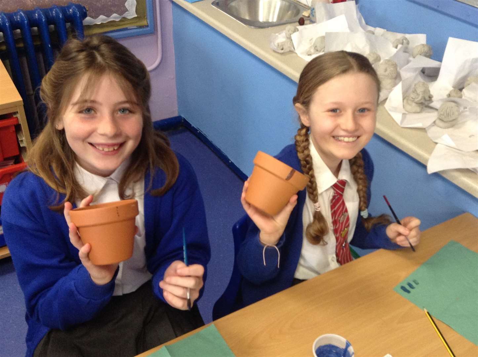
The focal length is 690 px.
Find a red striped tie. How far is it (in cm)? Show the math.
Position in the image: (340, 222)
Edges: (338, 180), (343, 263)
Size in pixels = sqrt((343 - 338)**2 + (263 - 180)**2) = 83 px
True size ~ 21.4 cm
Depth = focal length * true size / size in pixels = 690 * 21.4 / 83 = 177.9 cm
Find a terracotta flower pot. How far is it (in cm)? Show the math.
Position in the image: (107, 230)
Edges: (99, 203), (117, 262)
Size in pixels = sqrt((117 - 99)**2 + (262 - 203)**2) = 62 px
True size ~ 12.0 cm
Depth = focal length * true size / size in pixels = 690 * 12.0 / 62 = 133.5 cm
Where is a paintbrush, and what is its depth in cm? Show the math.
Position in the image: (185, 262)
Edges: (182, 229), (189, 309)
Size in pixels = sqrt((189 - 182)**2 + (309 - 229)**2) = 80 px
True size ~ 16.9 cm
Depth = focal length * true size / size in pixels = 690 * 16.9 / 80 = 145.8 cm
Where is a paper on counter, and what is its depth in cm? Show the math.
Position in the image: (406, 88)
Edges: (406, 126), (419, 56)
Size in pixels = sqrt((419 - 406)**2 + (126 - 56)**2) = 71 px
True size ~ 22.2 cm
Depth = focal length * true size / size in pixels = 690 * 22.2 / 71 = 215.7 cm
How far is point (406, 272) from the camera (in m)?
1.594
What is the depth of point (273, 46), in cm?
251.3
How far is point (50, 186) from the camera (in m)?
1.590
